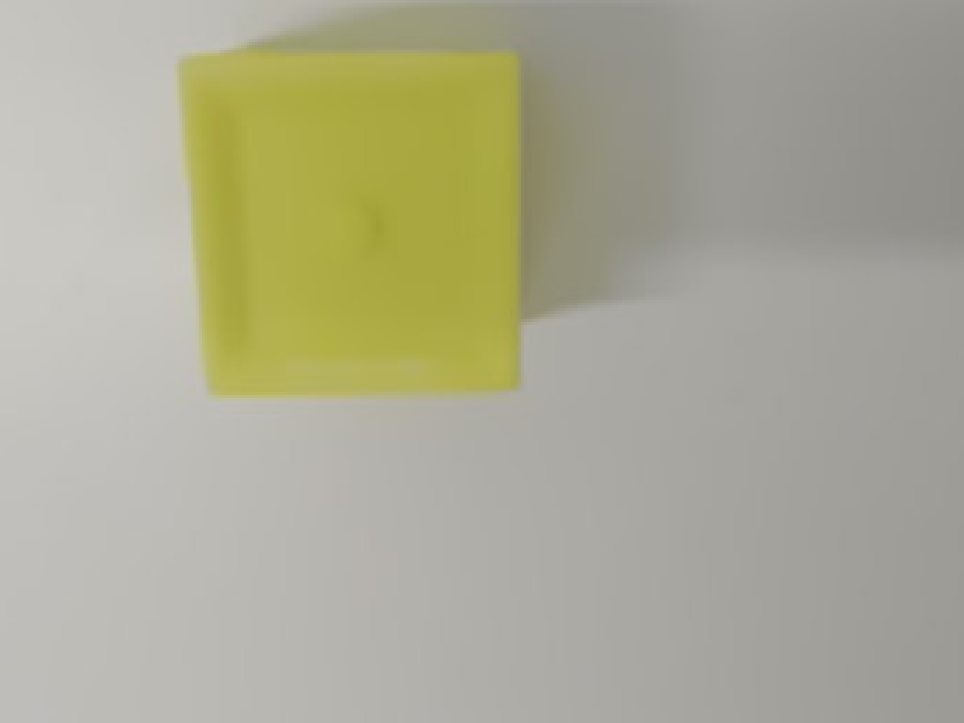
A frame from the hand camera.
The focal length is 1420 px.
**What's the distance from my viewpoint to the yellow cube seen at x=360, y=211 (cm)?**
about 22.9 cm

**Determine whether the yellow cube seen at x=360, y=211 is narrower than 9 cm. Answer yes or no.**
yes

